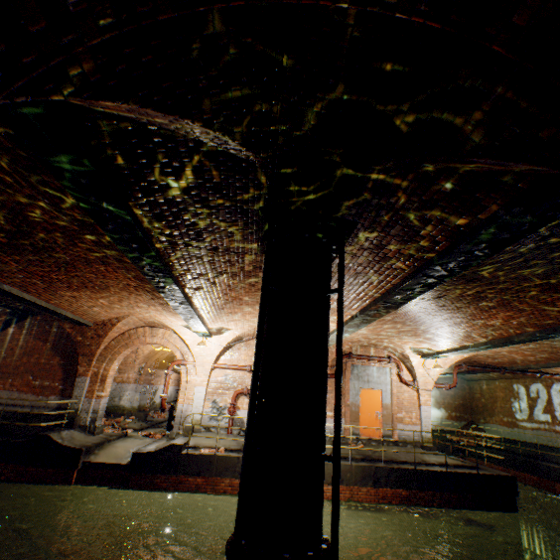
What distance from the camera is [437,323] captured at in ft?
32.9

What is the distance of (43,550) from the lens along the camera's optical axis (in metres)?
10.1

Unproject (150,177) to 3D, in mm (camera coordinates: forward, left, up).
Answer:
(3819, 1538, 1219)

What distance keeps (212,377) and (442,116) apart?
45.3 ft

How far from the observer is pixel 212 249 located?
590cm

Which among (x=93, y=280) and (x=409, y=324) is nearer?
(x=93, y=280)

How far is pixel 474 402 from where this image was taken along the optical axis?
2443 centimetres

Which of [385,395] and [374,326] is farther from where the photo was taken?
[385,395]

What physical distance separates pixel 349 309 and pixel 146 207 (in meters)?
5.69

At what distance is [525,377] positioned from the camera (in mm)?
19932

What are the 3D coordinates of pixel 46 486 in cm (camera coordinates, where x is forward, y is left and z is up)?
(1040, 762, -672)

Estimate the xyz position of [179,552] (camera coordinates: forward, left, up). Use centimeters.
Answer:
(1039, 331, -897)

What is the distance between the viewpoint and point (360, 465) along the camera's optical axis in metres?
11.7

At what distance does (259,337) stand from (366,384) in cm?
1226

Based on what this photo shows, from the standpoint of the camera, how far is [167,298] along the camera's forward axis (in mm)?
8128

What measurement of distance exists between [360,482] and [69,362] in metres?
13.0

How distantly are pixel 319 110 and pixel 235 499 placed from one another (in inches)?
464

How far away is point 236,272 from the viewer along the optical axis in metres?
7.12

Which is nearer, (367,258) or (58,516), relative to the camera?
(367,258)

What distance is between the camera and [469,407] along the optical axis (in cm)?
2482

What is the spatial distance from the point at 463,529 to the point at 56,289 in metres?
16.1

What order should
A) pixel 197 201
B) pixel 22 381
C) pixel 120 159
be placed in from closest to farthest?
pixel 120 159
pixel 197 201
pixel 22 381

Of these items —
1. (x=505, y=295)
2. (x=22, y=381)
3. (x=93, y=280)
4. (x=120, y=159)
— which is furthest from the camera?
(x=22, y=381)
